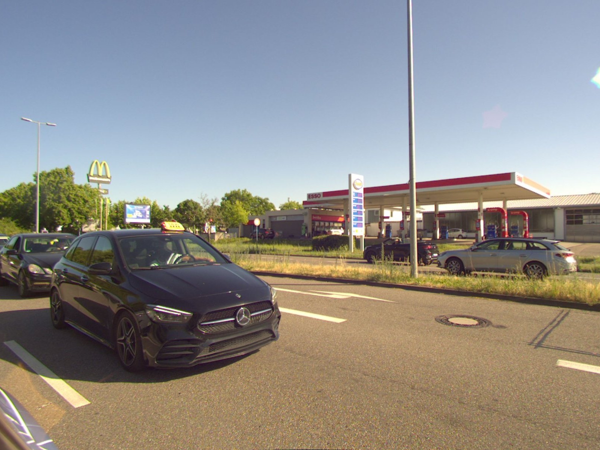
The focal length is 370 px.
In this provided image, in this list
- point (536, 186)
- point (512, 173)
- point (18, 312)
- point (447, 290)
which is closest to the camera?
point (18, 312)

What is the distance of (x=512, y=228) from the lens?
41085 millimetres

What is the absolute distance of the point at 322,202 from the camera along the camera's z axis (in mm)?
47201

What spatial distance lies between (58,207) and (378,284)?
89.5m

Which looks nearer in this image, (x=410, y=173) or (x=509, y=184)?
(x=410, y=173)

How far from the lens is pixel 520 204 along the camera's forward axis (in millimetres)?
52930

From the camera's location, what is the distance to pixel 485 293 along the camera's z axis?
7911 millimetres

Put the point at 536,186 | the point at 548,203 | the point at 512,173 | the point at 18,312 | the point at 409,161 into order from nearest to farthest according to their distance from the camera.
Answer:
the point at 18,312 < the point at 409,161 < the point at 512,173 < the point at 536,186 < the point at 548,203

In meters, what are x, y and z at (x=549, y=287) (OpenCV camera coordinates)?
(5.12, 1.24, 7.53)

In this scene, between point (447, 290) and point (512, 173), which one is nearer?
point (447, 290)

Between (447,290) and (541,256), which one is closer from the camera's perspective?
(447,290)

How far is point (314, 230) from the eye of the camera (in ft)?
185

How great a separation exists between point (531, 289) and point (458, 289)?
58.0 inches

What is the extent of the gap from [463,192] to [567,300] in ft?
104

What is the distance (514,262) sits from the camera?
41.6 feet

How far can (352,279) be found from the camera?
10.3 m

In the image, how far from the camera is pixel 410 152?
971 centimetres

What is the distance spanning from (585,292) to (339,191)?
117ft

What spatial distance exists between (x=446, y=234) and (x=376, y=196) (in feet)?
42.6

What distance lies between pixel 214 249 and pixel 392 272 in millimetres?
5919

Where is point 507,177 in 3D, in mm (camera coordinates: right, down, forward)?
(17276, -3801, 30595)

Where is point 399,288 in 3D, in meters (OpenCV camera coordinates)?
(2.46, 1.52, 9.15)

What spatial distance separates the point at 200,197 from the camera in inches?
1830
